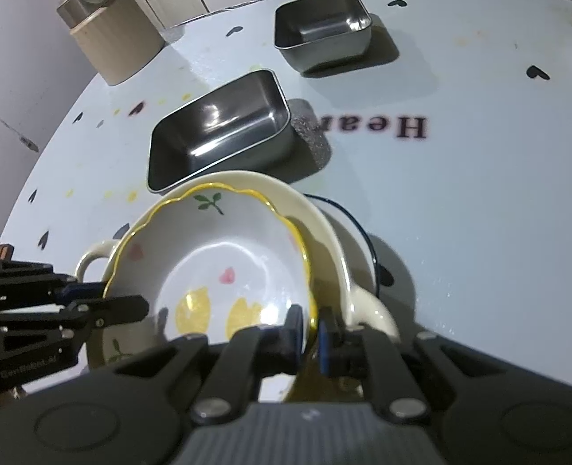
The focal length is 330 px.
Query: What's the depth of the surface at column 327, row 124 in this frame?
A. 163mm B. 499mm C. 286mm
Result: C
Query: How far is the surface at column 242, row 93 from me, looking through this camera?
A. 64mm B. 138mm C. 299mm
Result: C
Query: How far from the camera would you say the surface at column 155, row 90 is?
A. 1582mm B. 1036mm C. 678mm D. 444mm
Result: D
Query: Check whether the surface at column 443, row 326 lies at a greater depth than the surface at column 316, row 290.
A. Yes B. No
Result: A
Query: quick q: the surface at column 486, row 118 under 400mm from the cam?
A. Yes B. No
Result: A
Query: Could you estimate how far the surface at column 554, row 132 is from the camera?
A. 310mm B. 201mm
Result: B
